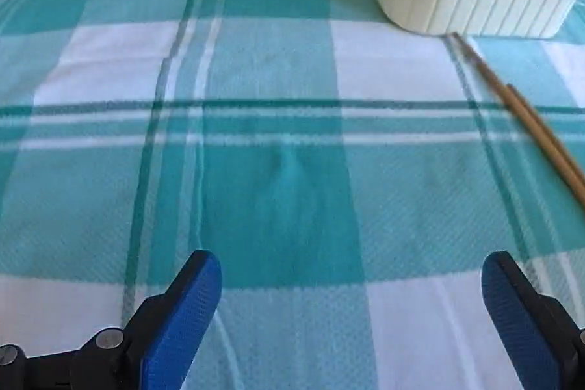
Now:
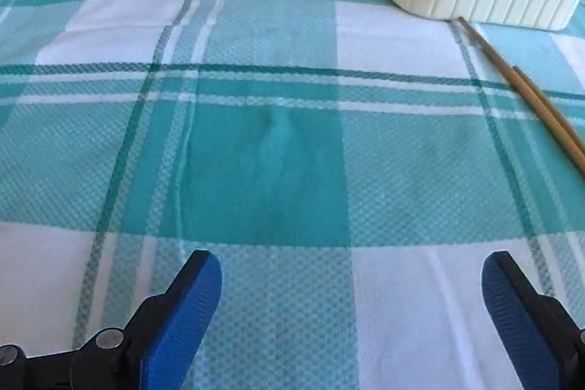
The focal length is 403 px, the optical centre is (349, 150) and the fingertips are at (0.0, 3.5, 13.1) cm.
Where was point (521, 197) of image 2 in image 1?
[517, 222]
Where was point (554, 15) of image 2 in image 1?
[546, 24]
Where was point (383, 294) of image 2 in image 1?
[397, 325]
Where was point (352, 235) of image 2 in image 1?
[366, 272]
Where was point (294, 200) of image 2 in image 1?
[310, 242]
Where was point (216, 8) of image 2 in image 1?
[213, 35]
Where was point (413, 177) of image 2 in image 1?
[418, 209]
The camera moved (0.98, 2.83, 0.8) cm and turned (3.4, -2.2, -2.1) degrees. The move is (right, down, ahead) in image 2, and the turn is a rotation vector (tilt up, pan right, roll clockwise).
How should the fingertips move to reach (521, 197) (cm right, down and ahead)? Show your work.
In image 1: (517, 222)
Lens distortion: large, but it has little effect on this depth
Corrected for the turn = (517, 222) rotated by (-3.4, 2.2, 2.1) degrees = (535, 255)
Shift in y = 255 - 197 = 58 px
Pixels from centre = 255 - 150 = 105 px
Depth = (focal length × move down - pixels from centre × move ahead) / shift = (403 × 2.83 - 105 × 0.8) / 58 = (1140.49 - 84) / 58 = 1056.49 / 58 = 18.2 cm
Right of the camera ≈ 8.4 cm
Down from the camera ≈ 2.3 cm
From the fingertips = (right, down, depth) - fingertips = (8.4, 2.3, 18.2) - (0.0, 3.5, 13.1) = (8.4, -1.2, 5.1) cm
Between the fingers? no
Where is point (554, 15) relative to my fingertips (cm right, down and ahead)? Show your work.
In image 1: (546, 24)
Lens distortion: too large to triangulate
Depth by eye ≈ 27.2 cm
Right of the camera ≈ 16.0 cm
Down from the camera ≈ -10.5 cm
From the fingertips = (right, down, depth) - fingertips = (16.0, -10.5, 27.2) - (0.0, 3.5, 13.1) = (16.0, -14.0, 14.1) cm
Between the fingers? no
